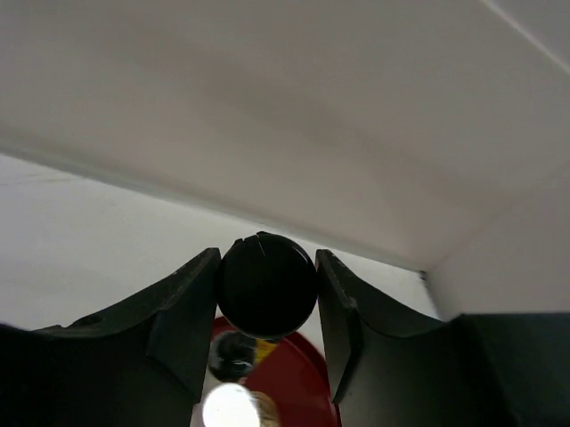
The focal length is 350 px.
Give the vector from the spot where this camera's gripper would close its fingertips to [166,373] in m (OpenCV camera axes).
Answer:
(-0.022, 0.020, -0.068)

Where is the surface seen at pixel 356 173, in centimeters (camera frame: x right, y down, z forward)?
(15.8, -9.2, 70.0)

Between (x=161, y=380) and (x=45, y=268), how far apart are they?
496 millimetres

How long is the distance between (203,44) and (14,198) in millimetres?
366

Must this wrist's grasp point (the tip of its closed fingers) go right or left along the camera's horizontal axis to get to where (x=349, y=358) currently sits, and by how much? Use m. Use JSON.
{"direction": "right", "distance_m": 0.021}

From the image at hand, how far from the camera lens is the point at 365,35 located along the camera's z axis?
0.50 meters

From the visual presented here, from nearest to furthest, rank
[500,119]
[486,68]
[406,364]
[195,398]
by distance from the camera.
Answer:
[406,364]
[195,398]
[486,68]
[500,119]

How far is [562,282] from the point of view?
0.69m

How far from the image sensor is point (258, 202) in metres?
0.74

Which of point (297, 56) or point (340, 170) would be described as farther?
point (340, 170)

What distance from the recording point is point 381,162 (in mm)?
684

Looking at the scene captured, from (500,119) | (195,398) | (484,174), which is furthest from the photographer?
(484,174)

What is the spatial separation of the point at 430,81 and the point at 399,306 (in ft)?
1.90

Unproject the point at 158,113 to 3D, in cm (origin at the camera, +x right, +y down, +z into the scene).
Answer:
(-19.6, -17.2, 56.7)

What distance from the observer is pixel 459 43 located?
51.6 cm

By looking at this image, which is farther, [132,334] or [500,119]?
[500,119]

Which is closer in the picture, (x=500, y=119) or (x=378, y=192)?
(x=500, y=119)

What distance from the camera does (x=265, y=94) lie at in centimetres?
55.7

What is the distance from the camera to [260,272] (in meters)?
0.14

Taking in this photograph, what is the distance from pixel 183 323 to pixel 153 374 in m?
0.02

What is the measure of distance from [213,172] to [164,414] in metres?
0.61

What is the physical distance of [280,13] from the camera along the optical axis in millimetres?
469

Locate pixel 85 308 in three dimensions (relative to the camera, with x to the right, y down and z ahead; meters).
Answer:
(-0.261, 0.122, 0.467)

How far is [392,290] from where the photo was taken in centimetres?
83.5

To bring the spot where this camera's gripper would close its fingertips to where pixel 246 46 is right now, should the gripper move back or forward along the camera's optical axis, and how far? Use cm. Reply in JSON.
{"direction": "forward", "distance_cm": 34.9}

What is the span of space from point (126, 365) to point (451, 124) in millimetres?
691

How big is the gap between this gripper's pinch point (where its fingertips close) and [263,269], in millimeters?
14
